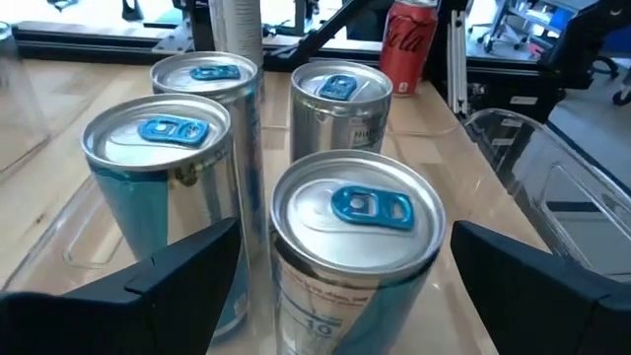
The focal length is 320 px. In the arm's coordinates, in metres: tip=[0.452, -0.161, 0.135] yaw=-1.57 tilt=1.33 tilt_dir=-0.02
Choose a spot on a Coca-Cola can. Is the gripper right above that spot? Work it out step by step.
Coca-Cola can: pixel (408, 44)
Spot straight below the gripper: (348, 236)
Error right in the picture ≈ 0.106 m
Error up in the picture ≈ 0.367 m
Picture right, in the arm's axes = (cos(yaw), sin(yaw)) = (cos(-1.57), sin(-1.57)) = (0.001, -1.000)
Picture up, in the arm's axes = (-sin(yaw), cos(yaw)) = (1.000, 0.001)
Move = error right × picture right + error up × picture up = 0.106 × (0.001, -1.000) + 0.367 × (1.000, 0.001) = (0.367, -0.106) m
Target = tip + move = (0.452, -0.161) + (0.367, -0.106) = (0.819, -0.267) m
Distance to move = √(0.367² + (-0.106)²) = 0.382 m
Lined up (within 0.02 m)? 0.382 ≥ 0.02, so no
